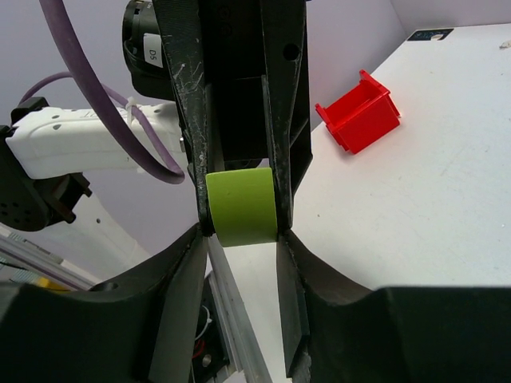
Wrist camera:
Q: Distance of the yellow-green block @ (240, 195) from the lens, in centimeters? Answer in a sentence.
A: The yellow-green block @ (240, 195) has a depth from the camera of 11.8 centimeters.
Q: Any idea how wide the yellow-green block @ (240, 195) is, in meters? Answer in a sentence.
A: The estimated width of the yellow-green block @ (240, 195) is 0.024 meters.
